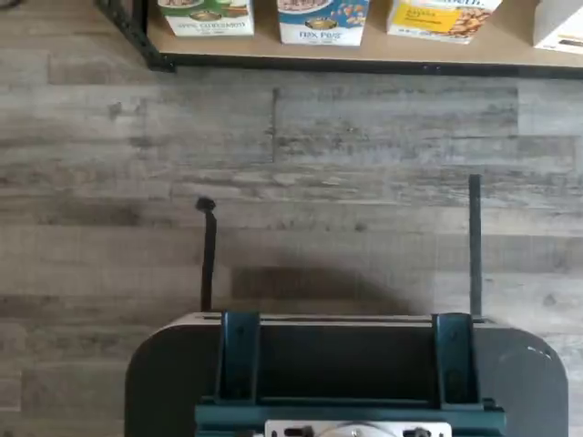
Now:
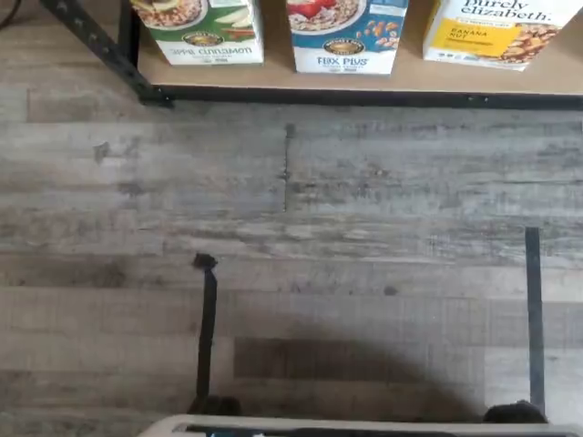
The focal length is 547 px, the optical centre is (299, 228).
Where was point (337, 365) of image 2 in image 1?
[316, 288]
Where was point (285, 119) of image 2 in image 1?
[272, 84]
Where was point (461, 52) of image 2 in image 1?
[416, 28]
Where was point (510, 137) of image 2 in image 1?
[459, 99]
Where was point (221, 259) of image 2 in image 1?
[219, 202]
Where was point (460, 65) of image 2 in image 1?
[417, 38]
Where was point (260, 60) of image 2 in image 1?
[251, 33]
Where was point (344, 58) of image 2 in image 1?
[322, 32]
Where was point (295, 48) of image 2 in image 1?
[281, 24]
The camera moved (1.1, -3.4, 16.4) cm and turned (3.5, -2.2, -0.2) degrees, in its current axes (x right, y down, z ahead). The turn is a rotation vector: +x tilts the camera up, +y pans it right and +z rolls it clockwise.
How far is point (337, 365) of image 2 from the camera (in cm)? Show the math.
In image 1: (316, 288)
Lens distortion: small
With the camera's turn undone = (316, 288) rotated by (-3.5, 2.2, 0.2) degrees = (337, 322)
Parallax in y = 322 - 365 = -43 px
Pixels from centre = 322 - 228 = 94 px
Depth = (focal length * move down - pixels from centre * move ahead) / parallax = (547 * (-3.4) - 94 * 16.4) / (-43) = (-1859.8 - 1541.6) / (-43) = -3401.4 / (-43) = 79.1 cm
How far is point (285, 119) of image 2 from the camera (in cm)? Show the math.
In image 1: (272, 84)
Lens distortion: small
With the camera's turn undone = (272, 84) rotated by (-3.5, 2.2, 0.2) degrees = (294, 119)
Parallax in x = 294 - 285 = 9 px, too small to triangulate
Depth: about 81.8 cm
